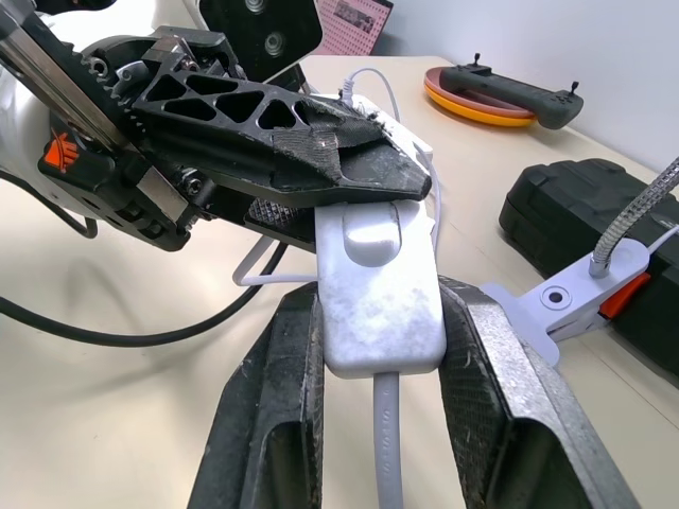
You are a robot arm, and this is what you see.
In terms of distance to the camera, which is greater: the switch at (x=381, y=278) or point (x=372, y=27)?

point (x=372, y=27)

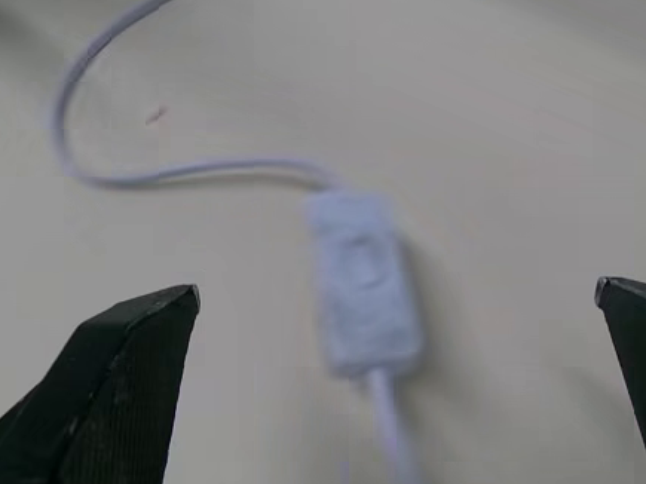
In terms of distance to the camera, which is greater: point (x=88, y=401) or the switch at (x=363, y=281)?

switch at (x=363, y=281)

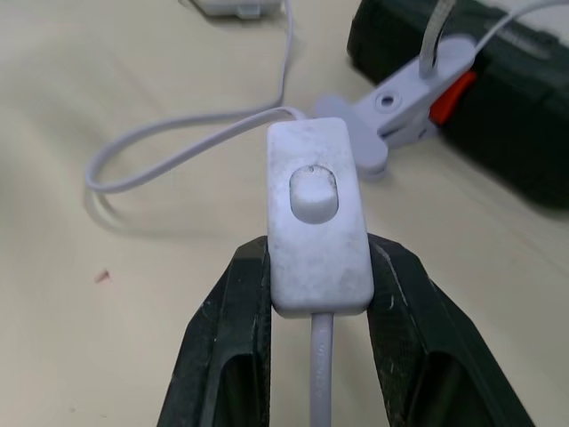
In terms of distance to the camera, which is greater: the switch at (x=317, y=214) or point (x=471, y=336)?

switch at (x=317, y=214)

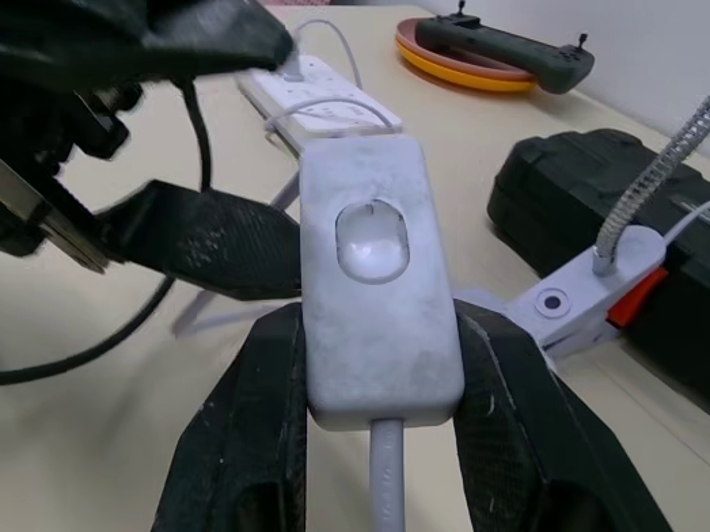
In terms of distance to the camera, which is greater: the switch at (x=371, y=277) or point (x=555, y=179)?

point (x=555, y=179)

